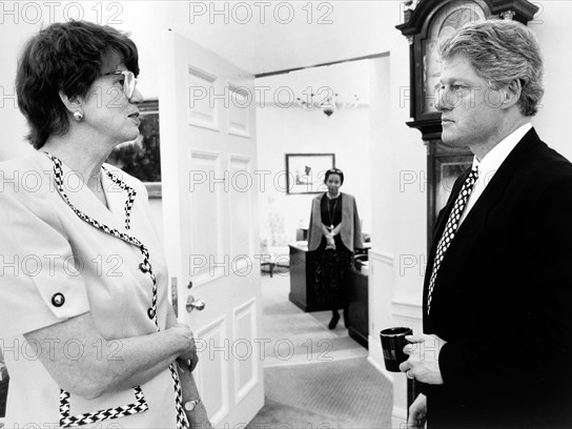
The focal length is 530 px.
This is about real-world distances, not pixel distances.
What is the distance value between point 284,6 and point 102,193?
2.23 meters

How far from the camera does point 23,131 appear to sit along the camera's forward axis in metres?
3.29

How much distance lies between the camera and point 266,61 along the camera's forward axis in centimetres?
326

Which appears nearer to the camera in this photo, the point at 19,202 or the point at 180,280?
the point at 19,202

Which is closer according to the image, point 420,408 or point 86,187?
point 86,187

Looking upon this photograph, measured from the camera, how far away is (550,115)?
7.84 feet

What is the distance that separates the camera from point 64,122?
1.27 m

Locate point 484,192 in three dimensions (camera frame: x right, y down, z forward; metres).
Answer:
(0.48, -0.05, 1.29)

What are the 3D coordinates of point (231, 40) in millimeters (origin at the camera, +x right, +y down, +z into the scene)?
(-331, -1064, 3270)

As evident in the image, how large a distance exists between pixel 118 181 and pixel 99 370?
53 centimetres

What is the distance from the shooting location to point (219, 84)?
2721mm

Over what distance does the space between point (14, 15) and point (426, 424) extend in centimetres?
328

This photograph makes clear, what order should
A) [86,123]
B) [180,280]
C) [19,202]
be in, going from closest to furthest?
[19,202] → [86,123] → [180,280]

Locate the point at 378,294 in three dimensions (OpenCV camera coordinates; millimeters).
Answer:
(733, 641, 4245)

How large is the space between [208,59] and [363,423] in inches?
91.5

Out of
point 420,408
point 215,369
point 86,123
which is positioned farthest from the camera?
point 215,369

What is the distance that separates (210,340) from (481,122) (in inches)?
69.2

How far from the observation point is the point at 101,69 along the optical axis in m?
1.30

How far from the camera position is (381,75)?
4.28m

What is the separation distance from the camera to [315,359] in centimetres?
457

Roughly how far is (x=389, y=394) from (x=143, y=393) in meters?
2.86

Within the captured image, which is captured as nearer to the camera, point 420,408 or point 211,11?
point 420,408

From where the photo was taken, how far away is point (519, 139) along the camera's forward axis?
4.27 ft
